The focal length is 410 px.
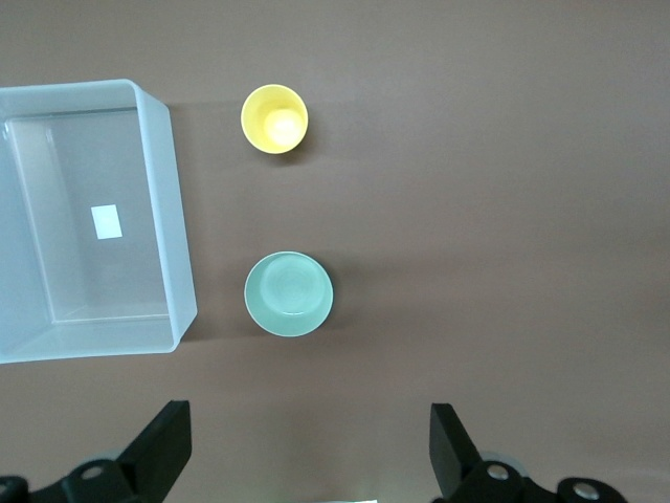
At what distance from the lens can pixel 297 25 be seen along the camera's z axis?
521 millimetres

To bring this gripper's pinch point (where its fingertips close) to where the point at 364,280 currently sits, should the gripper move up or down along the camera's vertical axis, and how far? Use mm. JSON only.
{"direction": "up", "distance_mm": 27}

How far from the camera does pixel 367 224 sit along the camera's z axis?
22.58 inches

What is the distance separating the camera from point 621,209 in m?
0.568

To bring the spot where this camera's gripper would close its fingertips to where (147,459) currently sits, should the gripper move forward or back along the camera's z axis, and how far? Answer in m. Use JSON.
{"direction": "back", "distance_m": 0.048}

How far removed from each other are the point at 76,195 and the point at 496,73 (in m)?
0.598

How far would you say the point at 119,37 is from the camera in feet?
1.719

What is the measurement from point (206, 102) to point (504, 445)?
683 millimetres

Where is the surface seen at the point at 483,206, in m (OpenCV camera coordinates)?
(0.203, -0.069, 0.568)

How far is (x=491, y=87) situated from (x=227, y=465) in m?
0.693

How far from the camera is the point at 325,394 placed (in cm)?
62.8

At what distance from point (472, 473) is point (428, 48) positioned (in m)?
0.538

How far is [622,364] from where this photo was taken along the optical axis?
2.022 ft

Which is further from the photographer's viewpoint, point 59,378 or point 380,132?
point 59,378

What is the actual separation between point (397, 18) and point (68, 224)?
53.3 cm

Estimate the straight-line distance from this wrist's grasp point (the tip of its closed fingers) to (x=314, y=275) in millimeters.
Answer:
426

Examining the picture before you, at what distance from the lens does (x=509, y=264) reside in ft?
1.918

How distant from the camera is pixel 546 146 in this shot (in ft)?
1.806

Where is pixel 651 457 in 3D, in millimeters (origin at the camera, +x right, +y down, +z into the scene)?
(505, 324, 650)

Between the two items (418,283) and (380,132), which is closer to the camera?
(380,132)

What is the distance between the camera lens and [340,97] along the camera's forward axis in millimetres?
539

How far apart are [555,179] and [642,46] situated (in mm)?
194

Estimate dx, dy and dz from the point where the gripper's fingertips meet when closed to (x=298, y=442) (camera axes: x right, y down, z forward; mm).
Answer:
(-53, 236, 481)

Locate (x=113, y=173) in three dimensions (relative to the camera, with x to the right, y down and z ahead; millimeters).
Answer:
(-312, -115, 559)
